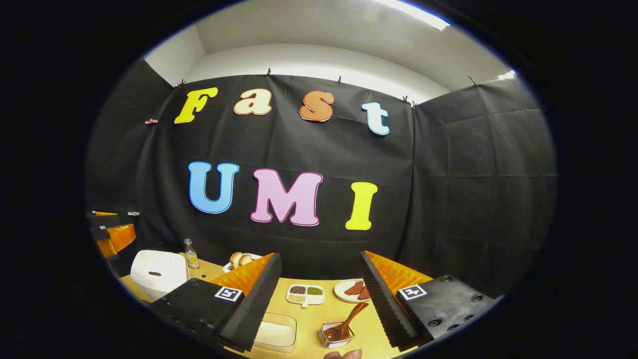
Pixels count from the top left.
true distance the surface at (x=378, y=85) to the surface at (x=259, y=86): 91.1 centimeters
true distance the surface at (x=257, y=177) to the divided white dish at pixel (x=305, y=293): 67.6 centimeters
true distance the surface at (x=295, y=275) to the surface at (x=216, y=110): 123.5 centimeters
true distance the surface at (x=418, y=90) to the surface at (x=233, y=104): 159.6 centimeters
